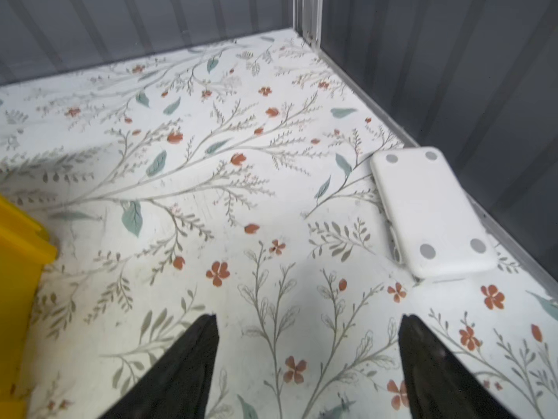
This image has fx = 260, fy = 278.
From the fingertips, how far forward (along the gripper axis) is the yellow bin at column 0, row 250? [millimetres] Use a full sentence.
The approach-axis offset between the TCP and the yellow bin at column 0, row 250 is 61 millimetres.
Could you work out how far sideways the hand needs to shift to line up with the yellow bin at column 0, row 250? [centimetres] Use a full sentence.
Measured left/right from the fingertips, the yellow bin at column 0, row 250 sits 19.0 centimetres left.
